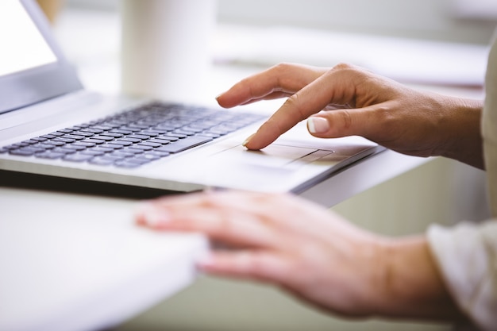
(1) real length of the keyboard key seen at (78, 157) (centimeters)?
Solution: around 1.8cm
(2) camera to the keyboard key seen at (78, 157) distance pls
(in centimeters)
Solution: 66.6cm, roughly.
